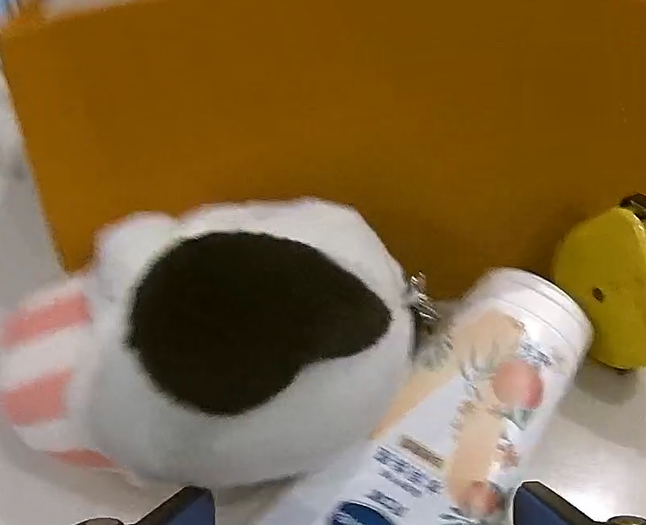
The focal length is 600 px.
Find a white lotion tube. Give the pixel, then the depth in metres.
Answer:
(448, 455), 0.134 metres

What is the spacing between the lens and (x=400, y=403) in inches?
5.60

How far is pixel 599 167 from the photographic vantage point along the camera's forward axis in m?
0.167

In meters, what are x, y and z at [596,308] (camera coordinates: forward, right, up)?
(0.164, 0.080, -0.012)

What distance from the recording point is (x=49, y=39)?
0.122 meters

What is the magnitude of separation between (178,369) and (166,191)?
0.065 meters

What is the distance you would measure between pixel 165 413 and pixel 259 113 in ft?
0.247

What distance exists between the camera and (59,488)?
0.480ft

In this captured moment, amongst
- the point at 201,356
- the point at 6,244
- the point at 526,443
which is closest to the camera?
the point at 201,356

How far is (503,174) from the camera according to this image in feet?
0.542

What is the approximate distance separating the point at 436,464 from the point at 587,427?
54 mm

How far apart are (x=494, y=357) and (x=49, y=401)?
0.108m

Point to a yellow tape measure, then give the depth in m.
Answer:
(625, 286), 0.152 m

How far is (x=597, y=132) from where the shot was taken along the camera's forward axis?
158 millimetres

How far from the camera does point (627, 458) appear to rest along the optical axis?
0.148 meters

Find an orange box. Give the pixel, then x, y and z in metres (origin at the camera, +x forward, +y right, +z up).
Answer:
(415, 124), at (0.153, 0.023, 0.036)

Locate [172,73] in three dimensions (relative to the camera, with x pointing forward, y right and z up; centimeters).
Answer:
(13.5, -3.5, 4.5)

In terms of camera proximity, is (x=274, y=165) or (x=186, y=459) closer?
(x=186, y=459)

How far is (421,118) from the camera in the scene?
0.152m

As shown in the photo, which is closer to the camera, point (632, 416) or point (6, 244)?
point (632, 416)
